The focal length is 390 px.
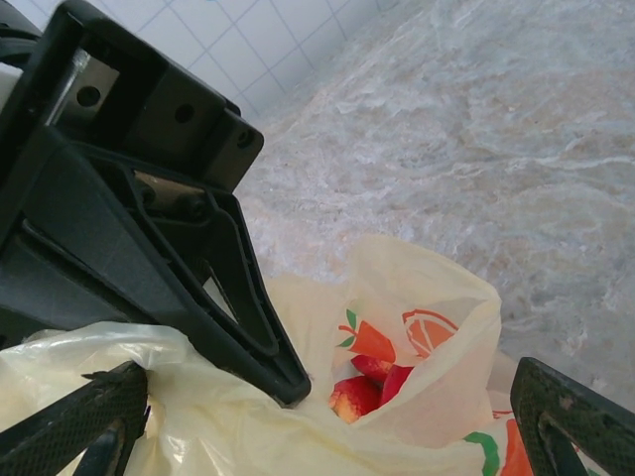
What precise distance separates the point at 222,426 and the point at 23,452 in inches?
1.45

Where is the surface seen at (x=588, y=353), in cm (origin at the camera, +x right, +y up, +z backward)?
(21.5, -9.2, -30.8)

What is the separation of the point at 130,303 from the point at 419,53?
0.598 m

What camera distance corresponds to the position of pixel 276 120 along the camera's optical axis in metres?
0.664

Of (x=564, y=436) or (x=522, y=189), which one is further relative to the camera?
(x=522, y=189)

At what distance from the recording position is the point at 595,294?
1.067ft

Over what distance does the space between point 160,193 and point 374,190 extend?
39.9 centimetres

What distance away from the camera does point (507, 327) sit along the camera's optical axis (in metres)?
0.345

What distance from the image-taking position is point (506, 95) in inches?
18.34

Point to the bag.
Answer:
(437, 326)

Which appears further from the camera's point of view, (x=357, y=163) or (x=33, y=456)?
(x=357, y=163)

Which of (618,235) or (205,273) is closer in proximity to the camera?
(205,273)

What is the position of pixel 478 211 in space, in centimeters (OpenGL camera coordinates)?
(16.7, 2.9, -41.1)

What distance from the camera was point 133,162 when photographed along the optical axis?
0.103 meters

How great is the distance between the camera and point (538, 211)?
0.381m

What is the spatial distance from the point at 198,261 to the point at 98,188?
1.78 inches

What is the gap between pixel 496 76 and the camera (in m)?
0.487

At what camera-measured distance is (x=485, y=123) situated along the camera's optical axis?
1.511 feet
